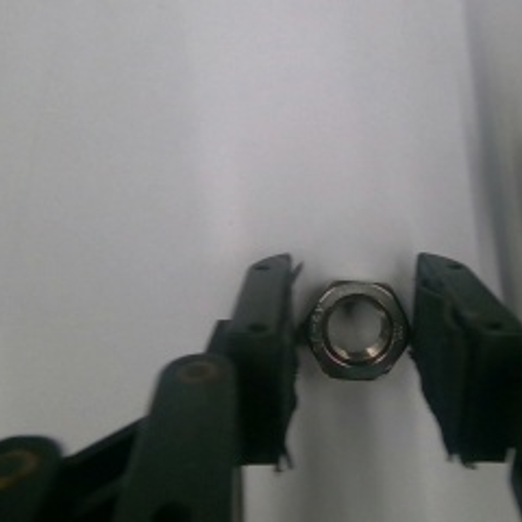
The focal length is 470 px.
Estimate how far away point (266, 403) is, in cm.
7.0
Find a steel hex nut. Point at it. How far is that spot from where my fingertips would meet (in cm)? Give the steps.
Where the fingertips would meet: at (349, 288), depth ≈ 11.2 cm
Steel hex nut: at (353, 364), depth ≈ 9.9 cm
Ahead = object depth − fingertip depth = 9.9 − 11.2 = -1.3 cm
Right of the fingertips ≈ 0.0 cm
Down from the fingertips ≈ 1.5 cm
Straight-line distance = √(ahead² + right² + down²) = √((-1.3)² + 0.0² + 1.5²) = 2.0 cm
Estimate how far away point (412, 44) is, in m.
0.11
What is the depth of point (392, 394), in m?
0.11
